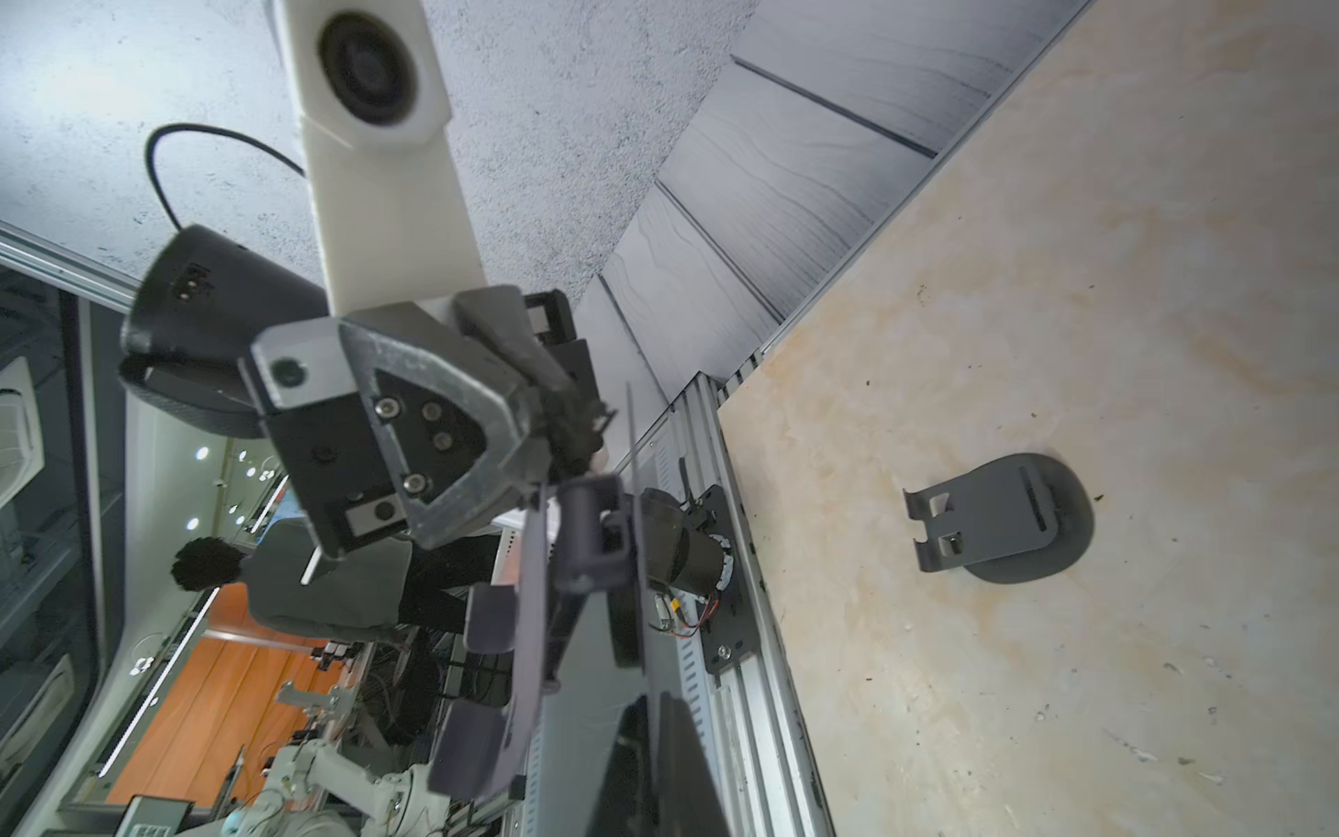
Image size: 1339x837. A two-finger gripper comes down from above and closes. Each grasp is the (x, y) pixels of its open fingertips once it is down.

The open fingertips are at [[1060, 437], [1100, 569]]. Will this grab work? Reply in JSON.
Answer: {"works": false, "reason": "slips"}

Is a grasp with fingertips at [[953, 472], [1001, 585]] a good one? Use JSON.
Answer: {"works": true}

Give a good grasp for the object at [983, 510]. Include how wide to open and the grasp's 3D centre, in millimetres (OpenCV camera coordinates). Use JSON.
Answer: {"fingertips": [[964, 468], [1006, 582]], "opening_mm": 79, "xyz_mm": [222, 49, 320]}

